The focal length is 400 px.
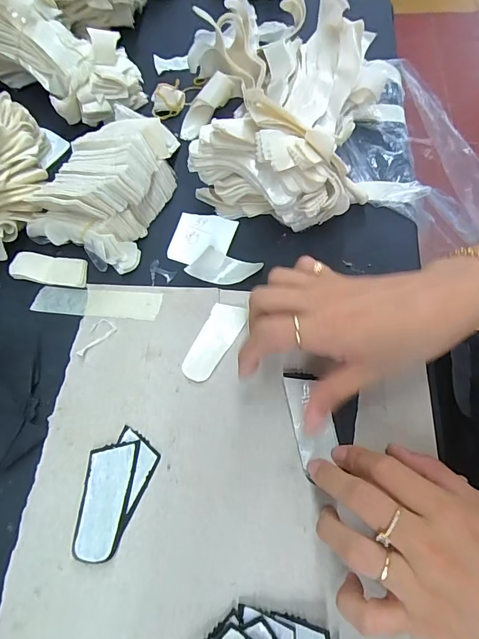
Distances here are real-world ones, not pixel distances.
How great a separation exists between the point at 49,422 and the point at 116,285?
0.12 m

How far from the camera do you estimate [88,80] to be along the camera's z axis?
383 mm

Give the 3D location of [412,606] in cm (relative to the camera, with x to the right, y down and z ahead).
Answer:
(8.7, 14.5, 20.3)

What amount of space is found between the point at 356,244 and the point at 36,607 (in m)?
0.34

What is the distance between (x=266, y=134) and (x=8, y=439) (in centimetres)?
28.6

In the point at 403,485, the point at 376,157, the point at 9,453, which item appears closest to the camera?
the point at 403,485

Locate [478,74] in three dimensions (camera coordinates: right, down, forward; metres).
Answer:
(0.926, -0.949, 1.552)

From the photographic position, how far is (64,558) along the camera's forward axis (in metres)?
0.25

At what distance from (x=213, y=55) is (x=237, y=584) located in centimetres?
44.8

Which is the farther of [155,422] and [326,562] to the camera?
[155,422]

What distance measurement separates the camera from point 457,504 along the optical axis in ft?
0.68

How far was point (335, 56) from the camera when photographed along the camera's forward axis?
361 millimetres

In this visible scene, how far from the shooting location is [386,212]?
1.178 ft

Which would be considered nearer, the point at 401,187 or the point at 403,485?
the point at 403,485

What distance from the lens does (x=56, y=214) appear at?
13.34 inches

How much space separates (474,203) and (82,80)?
1.469 ft

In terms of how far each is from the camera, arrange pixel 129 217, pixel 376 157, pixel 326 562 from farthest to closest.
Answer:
pixel 376 157 → pixel 129 217 → pixel 326 562

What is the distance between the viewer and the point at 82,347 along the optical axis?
313mm

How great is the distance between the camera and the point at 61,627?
238mm

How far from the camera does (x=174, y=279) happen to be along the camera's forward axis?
1.112ft

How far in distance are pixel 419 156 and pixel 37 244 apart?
443mm

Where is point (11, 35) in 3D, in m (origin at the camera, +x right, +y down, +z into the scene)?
(-0.228, -0.285, 0.402)
